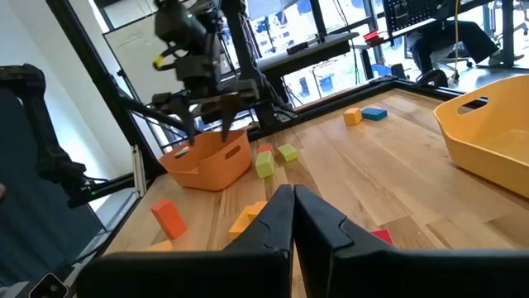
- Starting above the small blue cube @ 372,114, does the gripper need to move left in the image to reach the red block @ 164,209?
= yes
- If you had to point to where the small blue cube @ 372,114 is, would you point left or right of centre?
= right
